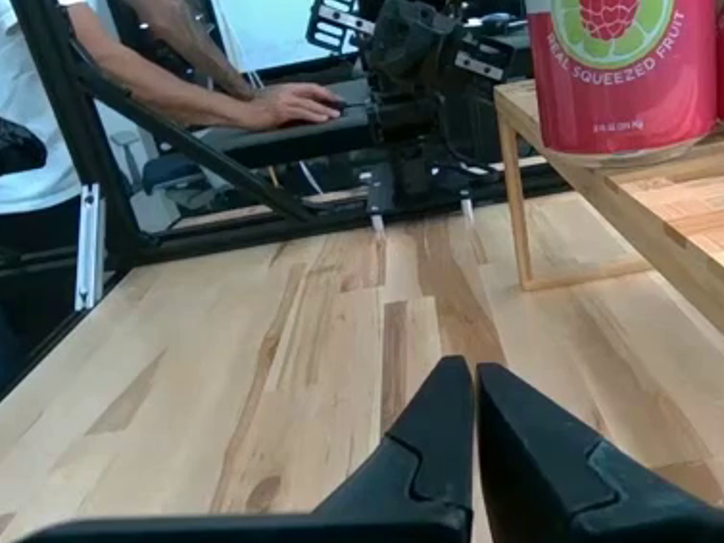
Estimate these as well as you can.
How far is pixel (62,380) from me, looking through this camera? 54.6cm
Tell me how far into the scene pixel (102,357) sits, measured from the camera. 57.4cm
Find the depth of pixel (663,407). 34.5cm
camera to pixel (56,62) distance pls 69.9cm
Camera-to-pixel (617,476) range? 6.2cm
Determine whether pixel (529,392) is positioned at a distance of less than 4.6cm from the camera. no
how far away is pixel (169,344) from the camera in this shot 57.0cm
